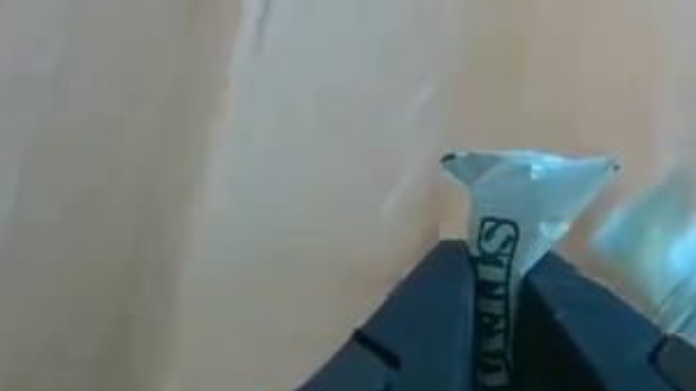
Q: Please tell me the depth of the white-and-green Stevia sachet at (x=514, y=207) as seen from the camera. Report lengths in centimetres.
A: 10.2
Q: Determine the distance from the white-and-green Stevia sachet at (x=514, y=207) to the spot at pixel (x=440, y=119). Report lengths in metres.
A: 0.051
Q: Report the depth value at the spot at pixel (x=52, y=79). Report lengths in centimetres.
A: 14.5
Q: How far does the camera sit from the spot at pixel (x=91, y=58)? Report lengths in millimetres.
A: 146
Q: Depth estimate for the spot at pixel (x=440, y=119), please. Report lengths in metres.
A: 0.149
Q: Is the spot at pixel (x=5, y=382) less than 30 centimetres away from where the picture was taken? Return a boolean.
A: true
